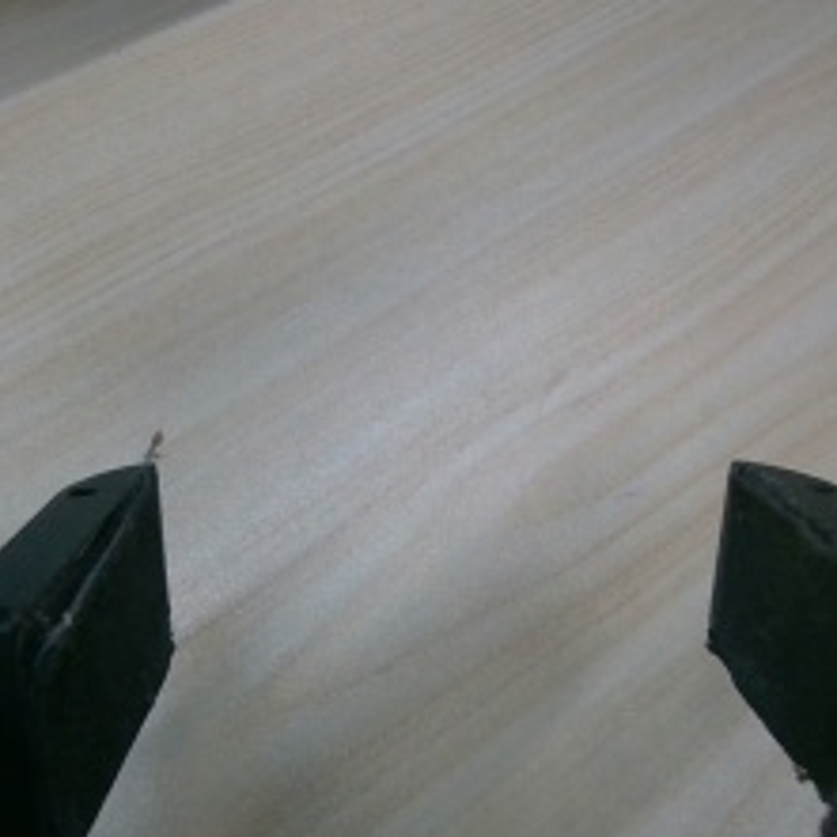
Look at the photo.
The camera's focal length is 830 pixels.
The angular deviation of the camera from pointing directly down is 27 deg.
